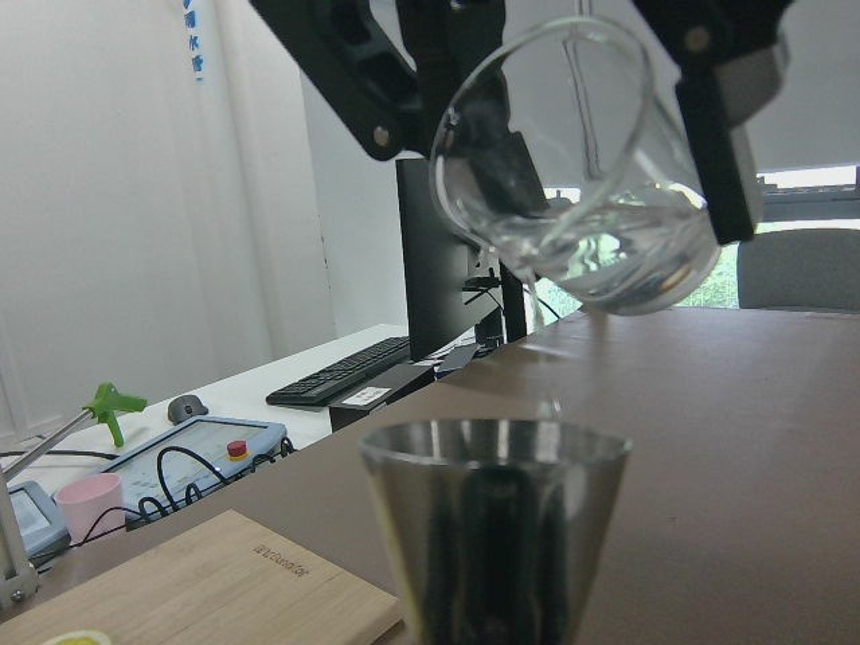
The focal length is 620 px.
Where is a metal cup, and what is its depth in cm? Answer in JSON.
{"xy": [493, 509], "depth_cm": 14.3}
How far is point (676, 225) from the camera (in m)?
0.147
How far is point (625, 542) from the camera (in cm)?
52.6
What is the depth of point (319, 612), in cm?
45.4
